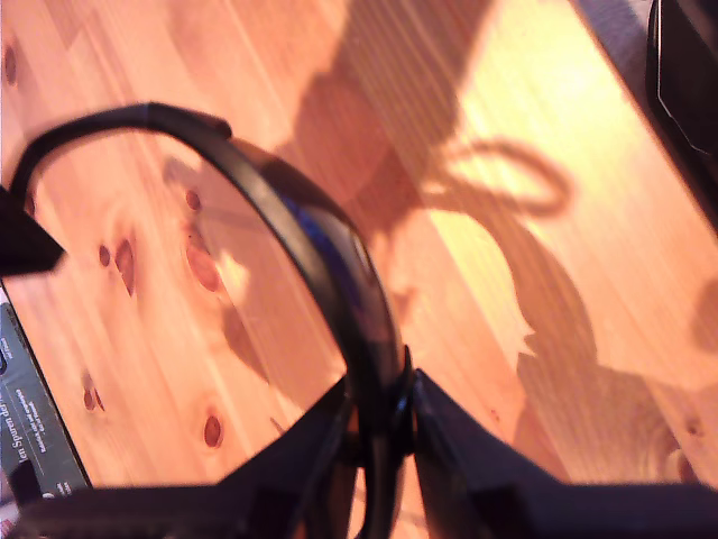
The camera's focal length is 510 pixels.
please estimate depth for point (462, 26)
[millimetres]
202
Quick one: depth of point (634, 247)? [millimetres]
182
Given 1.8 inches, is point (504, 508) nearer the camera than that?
No
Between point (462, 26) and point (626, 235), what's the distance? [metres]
0.103
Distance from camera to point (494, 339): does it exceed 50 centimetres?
No
